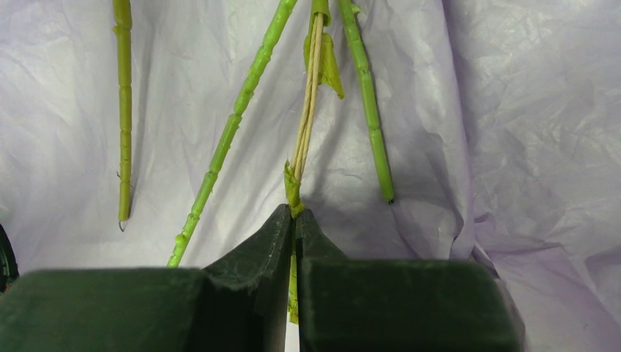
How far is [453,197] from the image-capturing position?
10.5 centimetres

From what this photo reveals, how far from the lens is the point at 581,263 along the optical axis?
0.317ft

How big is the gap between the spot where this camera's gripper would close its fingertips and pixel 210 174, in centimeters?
5.0

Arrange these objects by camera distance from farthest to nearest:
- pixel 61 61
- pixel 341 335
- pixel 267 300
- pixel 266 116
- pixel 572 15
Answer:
pixel 61 61
pixel 266 116
pixel 572 15
pixel 267 300
pixel 341 335

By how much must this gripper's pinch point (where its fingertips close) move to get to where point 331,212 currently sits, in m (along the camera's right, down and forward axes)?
(0.017, -0.001, -0.007)

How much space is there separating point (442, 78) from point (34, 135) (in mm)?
244

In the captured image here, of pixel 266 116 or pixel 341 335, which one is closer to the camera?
pixel 341 335

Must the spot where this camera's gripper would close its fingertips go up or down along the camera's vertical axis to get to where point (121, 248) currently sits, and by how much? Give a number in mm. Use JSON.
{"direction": "down", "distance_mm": 31}

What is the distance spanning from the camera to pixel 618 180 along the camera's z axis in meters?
0.102

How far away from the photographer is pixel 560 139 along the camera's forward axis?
0.106 m

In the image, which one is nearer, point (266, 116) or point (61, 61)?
point (266, 116)

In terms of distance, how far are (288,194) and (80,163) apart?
5.88 inches

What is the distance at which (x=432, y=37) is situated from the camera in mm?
96

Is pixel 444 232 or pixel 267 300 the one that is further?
pixel 444 232

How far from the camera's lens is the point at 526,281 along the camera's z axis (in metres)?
0.096

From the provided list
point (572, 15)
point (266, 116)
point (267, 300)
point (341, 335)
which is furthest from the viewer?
point (266, 116)

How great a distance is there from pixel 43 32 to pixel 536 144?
25.3 centimetres

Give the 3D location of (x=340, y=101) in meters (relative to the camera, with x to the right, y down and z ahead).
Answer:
(0.014, -0.030, 0.131)

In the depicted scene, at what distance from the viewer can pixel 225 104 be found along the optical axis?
0.156m

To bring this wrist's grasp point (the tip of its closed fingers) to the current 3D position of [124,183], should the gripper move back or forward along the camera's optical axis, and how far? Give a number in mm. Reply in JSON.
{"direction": "forward", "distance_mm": 37}

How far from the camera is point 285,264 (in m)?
0.111

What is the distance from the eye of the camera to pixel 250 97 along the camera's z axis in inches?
5.84

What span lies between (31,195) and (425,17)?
0.889ft

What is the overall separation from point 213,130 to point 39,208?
0.530 feet

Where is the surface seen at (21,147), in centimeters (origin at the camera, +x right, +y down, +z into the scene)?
(-19.2, -1.8, 20.9)

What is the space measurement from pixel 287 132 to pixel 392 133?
49mm

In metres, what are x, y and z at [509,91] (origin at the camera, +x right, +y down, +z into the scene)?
(0.071, -0.029, 0.109)
